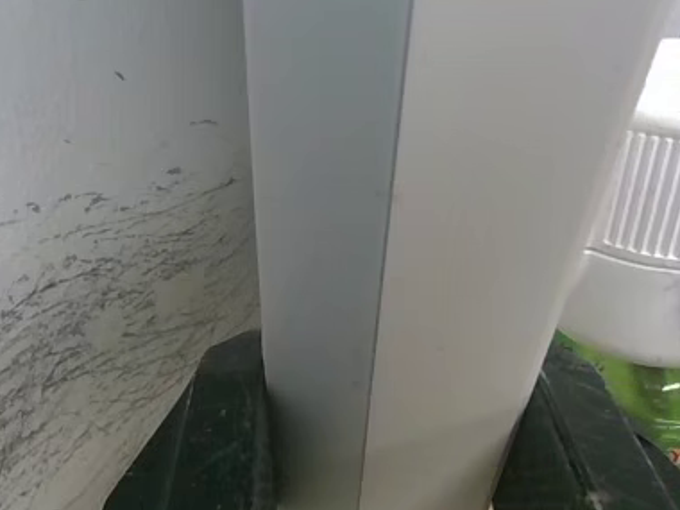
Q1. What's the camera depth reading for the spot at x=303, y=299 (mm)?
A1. 64 mm.

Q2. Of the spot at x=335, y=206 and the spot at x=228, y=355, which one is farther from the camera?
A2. The spot at x=228, y=355.

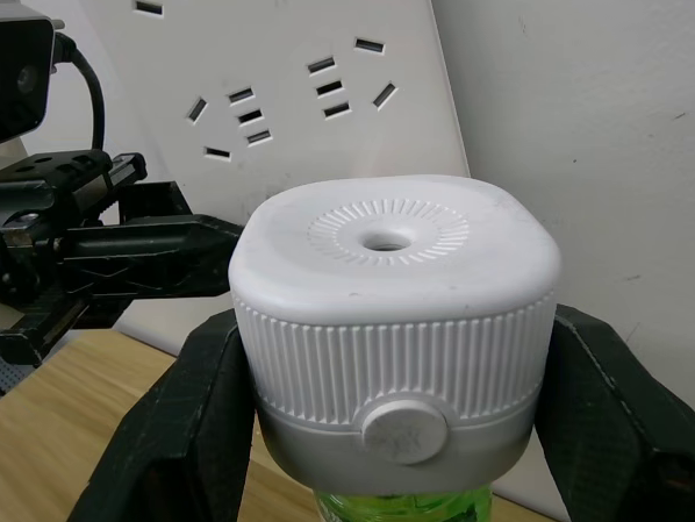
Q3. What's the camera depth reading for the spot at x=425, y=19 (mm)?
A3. 115 mm.

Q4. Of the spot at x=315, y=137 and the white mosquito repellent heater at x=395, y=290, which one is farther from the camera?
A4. The spot at x=315, y=137.

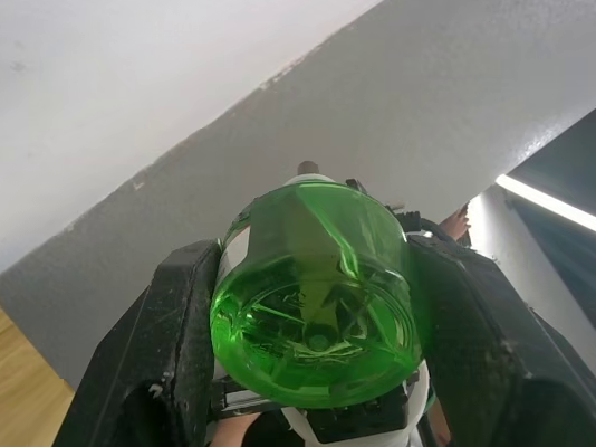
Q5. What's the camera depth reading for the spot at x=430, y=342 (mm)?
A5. 84 mm.

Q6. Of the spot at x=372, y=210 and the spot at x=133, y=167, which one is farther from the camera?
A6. The spot at x=133, y=167.

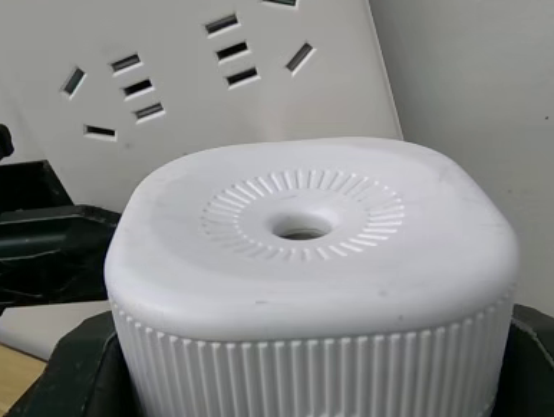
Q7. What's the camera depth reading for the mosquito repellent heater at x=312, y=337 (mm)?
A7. 62 mm.

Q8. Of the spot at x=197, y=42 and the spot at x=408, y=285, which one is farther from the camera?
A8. The spot at x=197, y=42.

